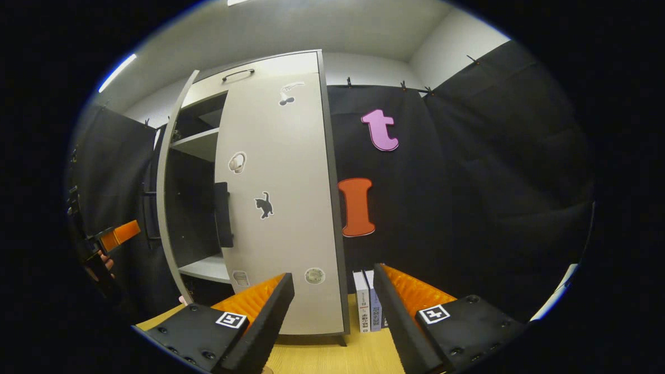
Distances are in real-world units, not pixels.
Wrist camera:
### How distant is the point at (319, 195) from the point at (280, 96)? Answer in a sentence.
Going straight from the point at (280, 96) to the point at (319, 195) covers 11.5 in.

### Estimate the camera's range to the point at (186, 239). Answer in a sentence.
The range from the camera to the point at (186, 239) is 17.1 in.

### Quick one: the point at (395, 196) or the point at (304, 271), which is farther out from the camera? Answer in a sentence.
In terms of distance to the camera, between the point at (304, 271) and the point at (395, 196) the larger belongs to the point at (395, 196).

### Could you work out the distance between the point at (304, 271) and the point at (186, 239)? Answer in a sentence.
The 3D distance between the point at (304, 271) and the point at (186, 239) comes to 18.1 in.

